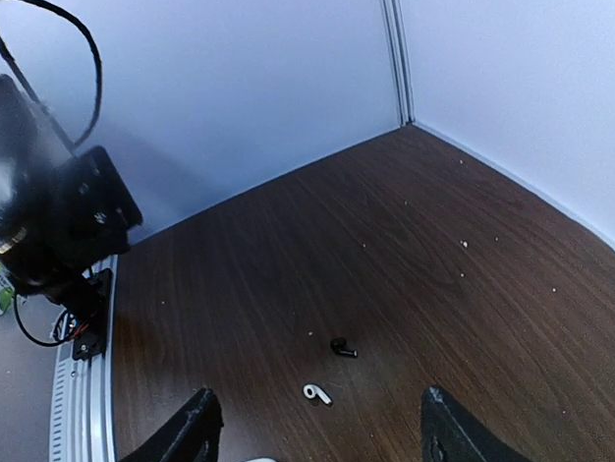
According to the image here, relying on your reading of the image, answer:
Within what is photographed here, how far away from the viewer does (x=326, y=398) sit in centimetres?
31.1

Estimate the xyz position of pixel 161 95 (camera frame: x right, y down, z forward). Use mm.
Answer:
(-272, -250, 545)

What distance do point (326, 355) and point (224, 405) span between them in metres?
0.130

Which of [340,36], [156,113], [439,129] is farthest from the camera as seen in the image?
[439,129]

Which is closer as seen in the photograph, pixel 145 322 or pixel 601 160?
pixel 601 160

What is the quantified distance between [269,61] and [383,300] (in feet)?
1.603

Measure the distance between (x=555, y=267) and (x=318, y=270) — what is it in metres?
0.323

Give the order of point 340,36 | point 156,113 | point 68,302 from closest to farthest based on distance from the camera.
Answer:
point 68,302 → point 156,113 → point 340,36

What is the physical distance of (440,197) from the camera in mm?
504

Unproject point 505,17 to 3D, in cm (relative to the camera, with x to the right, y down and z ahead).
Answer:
(30.0, -32.6, 37.1)

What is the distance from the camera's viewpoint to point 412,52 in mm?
633

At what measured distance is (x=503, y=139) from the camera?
1.655 ft

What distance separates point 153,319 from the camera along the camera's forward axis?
45.5 cm

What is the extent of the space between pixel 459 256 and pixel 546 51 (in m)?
0.326

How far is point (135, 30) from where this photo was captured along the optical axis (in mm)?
460

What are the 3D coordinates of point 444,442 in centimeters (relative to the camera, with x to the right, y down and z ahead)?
(3.6, 5.7, 7.1)

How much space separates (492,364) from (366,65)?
63.5 cm

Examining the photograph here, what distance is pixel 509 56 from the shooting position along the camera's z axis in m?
0.406

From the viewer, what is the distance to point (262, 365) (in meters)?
0.362

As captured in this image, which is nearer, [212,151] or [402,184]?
[402,184]

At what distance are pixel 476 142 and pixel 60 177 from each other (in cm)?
64.8

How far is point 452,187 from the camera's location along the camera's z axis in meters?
0.516
